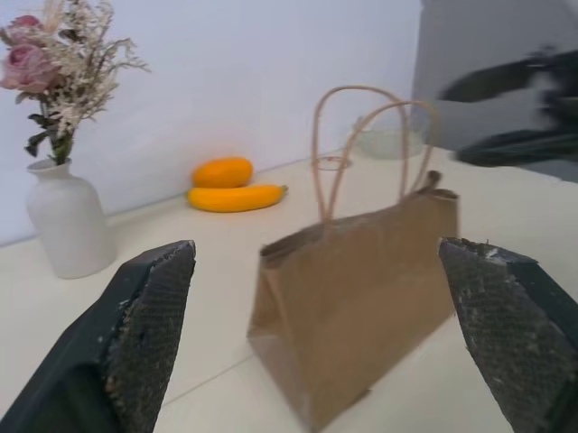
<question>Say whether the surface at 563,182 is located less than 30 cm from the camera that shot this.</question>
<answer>no</answer>
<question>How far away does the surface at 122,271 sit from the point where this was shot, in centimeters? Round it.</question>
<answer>8 cm</answer>
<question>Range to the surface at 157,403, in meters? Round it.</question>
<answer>0.08 m</answer>
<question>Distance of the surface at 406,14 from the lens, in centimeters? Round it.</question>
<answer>83 cm</answer>
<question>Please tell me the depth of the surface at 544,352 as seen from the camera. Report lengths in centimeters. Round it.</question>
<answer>6 cm</answer>
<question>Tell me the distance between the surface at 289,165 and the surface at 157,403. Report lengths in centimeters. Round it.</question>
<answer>71 cm</answer>
